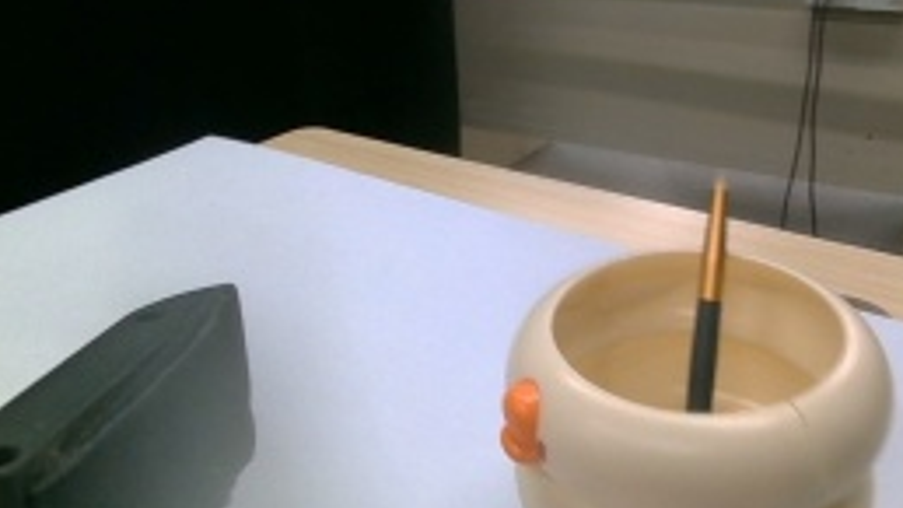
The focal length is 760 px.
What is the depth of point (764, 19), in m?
1.410
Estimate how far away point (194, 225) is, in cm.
51.0
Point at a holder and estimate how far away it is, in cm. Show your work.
Pixel: (698, 457)
Endpoints: (509, 453), (876, 453)
Span in the image = 876 − 509 = 367 px
Actual span ≈ 8.9 cm
Distance = focal length × actual span / span in the image = 760 × 8.9 / 367 = 18.4 cm
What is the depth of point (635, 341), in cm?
25.2
